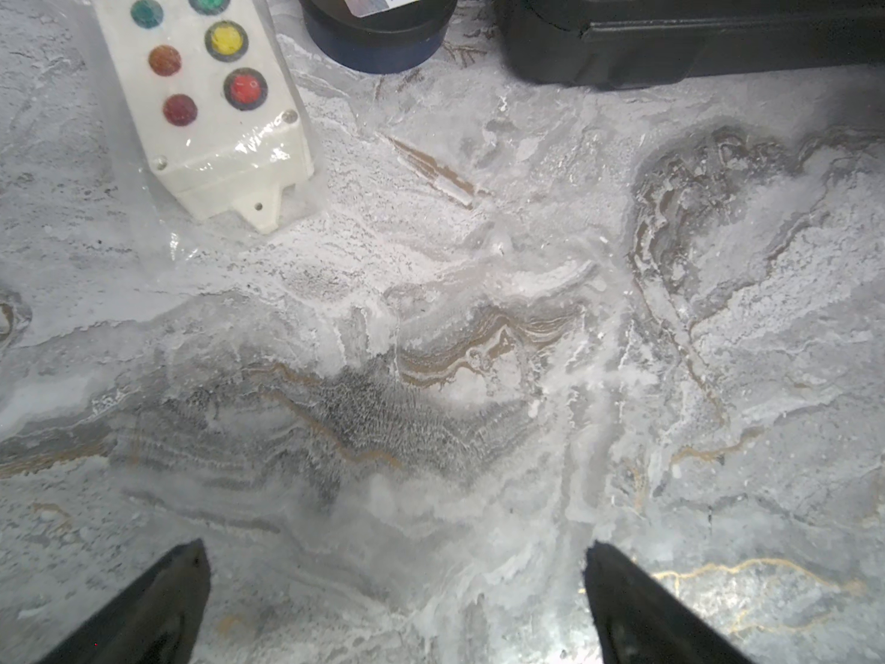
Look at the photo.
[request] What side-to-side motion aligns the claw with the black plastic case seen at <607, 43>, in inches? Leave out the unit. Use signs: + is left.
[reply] -3.6
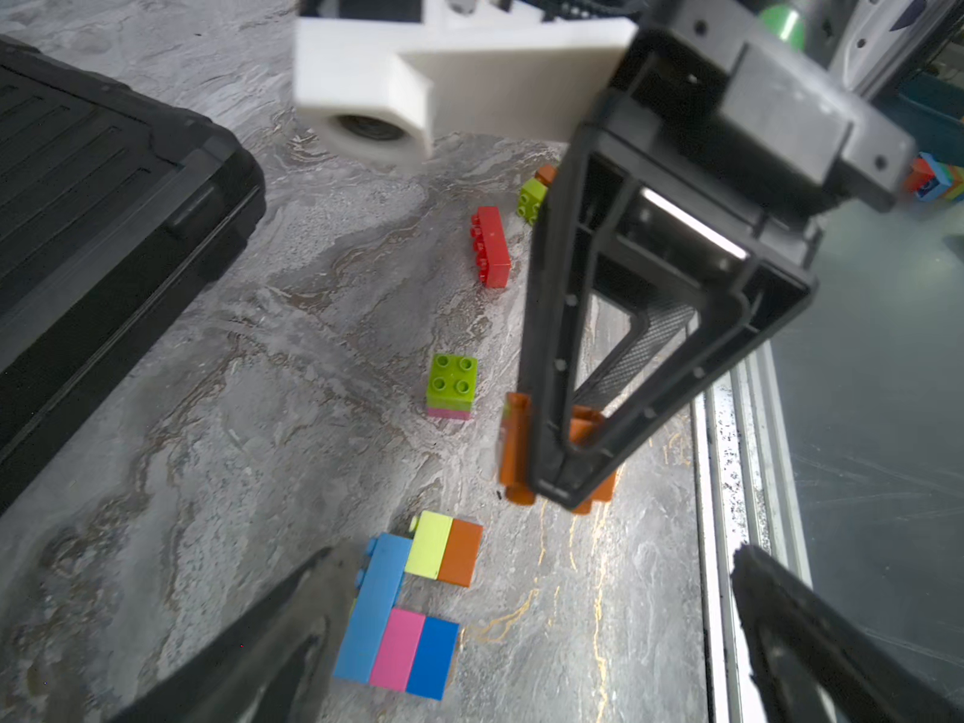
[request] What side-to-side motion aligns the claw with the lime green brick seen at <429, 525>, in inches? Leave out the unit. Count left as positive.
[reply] 2.6
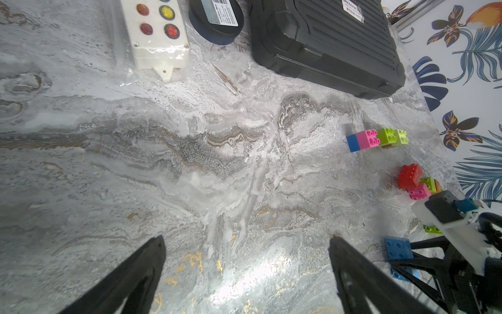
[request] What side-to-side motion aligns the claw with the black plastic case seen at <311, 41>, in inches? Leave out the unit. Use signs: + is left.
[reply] -3.6
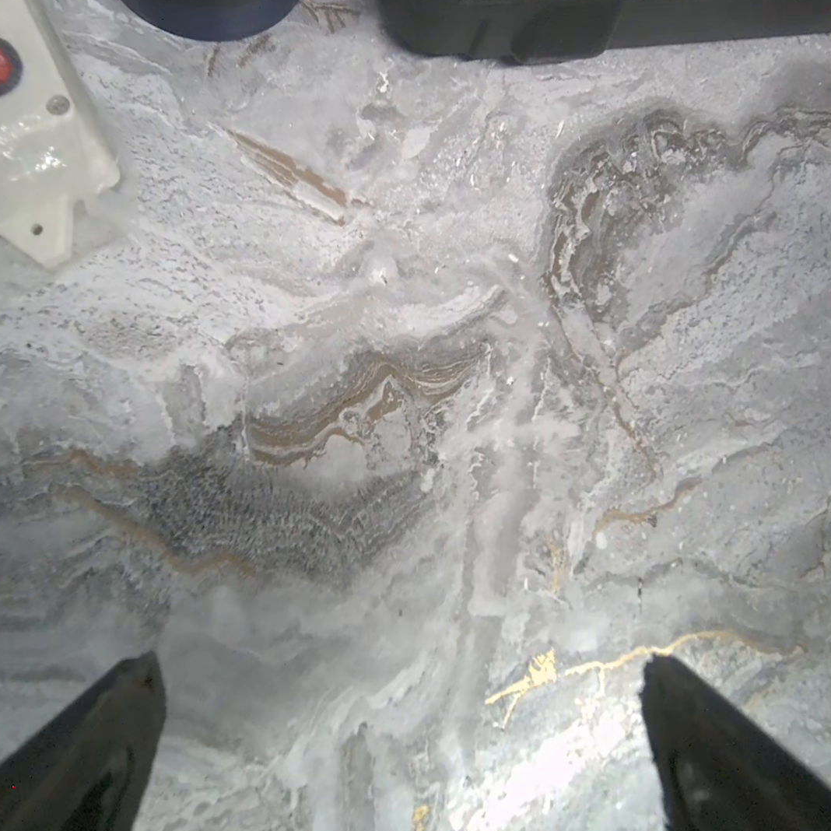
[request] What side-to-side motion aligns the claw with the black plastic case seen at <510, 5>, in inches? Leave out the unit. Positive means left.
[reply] -1.4
